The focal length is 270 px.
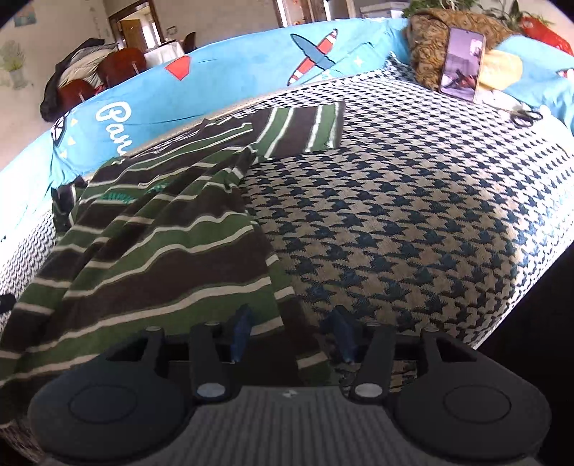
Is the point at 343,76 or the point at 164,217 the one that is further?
the point at 343,76

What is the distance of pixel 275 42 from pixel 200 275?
565mm

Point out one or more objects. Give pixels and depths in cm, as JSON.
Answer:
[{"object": "brown patterned cushion", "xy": [426, 46], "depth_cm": 35.9}, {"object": "lit screen", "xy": [461, 64], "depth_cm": 33.1}]

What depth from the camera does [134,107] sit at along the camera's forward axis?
44.7cm

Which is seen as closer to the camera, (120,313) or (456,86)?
(120,313)

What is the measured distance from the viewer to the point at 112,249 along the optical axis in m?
0.24

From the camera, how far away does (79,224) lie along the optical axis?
279 mm

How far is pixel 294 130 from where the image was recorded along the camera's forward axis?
344mm

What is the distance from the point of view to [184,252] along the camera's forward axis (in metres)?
0.21

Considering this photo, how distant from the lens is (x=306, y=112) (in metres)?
0.38

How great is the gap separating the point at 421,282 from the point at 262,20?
434.2 cm

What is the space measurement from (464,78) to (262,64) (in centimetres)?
42.2

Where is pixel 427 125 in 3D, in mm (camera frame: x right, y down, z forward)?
(186, -165, 296)

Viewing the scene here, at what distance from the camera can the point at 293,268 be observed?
0.608ft

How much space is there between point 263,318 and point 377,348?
9.7cm

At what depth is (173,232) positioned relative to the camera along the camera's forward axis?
235mm

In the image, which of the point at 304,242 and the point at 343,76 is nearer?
the point at 304,242

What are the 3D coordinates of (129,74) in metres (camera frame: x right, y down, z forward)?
(-1.028, -1.126, 1.216)
